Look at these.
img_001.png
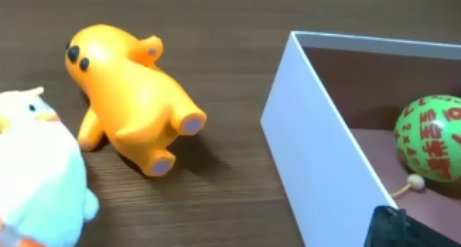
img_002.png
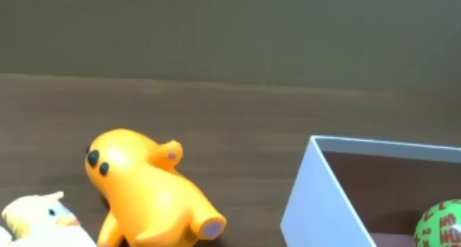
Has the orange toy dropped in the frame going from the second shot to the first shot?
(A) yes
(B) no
B
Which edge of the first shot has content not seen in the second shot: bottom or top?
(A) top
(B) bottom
B
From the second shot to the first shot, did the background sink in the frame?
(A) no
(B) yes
A
